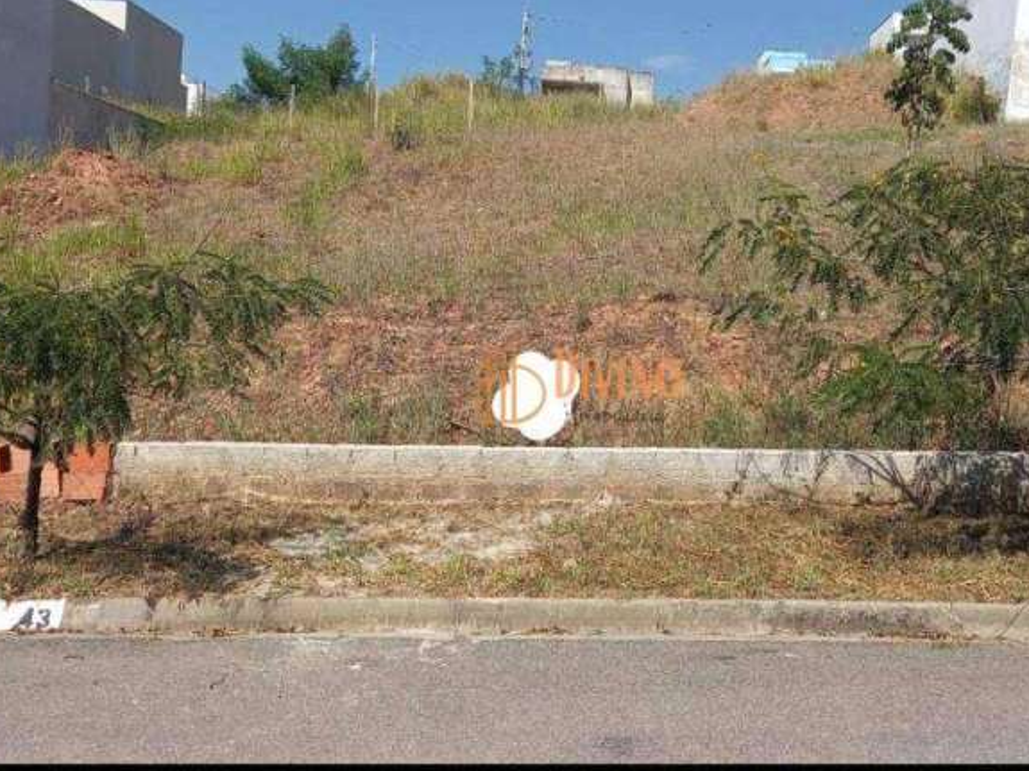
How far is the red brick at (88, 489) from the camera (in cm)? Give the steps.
Edge pixels: (61, 487), (107, 487)
Actual span ≈ 30.8 cm
Span in the image = 107 - 61 = 46 px
Focal length ≈ 1020 px
Distance from the camera = focal length × actual span / span in the image = 1020 × 30.8 / 46 = 683.0 cm
